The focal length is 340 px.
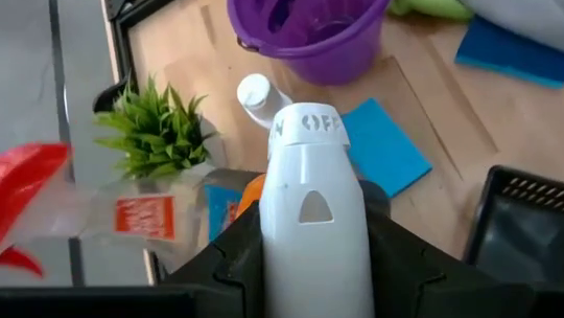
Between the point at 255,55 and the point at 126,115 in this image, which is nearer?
the point at 126,115

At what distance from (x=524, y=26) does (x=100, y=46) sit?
6.912ft

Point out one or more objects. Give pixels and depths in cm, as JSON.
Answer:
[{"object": "white-capped bottle", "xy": [254, 91], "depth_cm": 24.4}]

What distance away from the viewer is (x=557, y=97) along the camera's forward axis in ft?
1.08

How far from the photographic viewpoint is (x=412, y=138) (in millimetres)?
370

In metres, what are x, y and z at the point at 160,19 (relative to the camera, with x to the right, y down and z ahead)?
(-0.205, -0.235, 0.562)

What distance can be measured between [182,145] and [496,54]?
0.34 meters

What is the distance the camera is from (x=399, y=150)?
357mm

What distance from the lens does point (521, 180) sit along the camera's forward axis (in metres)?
0.29

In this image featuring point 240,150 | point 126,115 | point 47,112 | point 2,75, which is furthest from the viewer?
point 2,75

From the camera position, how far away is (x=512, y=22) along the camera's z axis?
13.30 inches

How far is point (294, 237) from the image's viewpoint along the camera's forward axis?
7.5cm

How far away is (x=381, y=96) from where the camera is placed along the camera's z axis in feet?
1.29

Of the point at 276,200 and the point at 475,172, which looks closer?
the point at 276,200

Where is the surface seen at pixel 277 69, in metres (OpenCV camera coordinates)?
(-0.007, -0.121, 0.456)

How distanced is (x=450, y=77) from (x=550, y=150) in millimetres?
118

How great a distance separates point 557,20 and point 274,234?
38.1cm

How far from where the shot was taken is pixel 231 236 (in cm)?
7.9
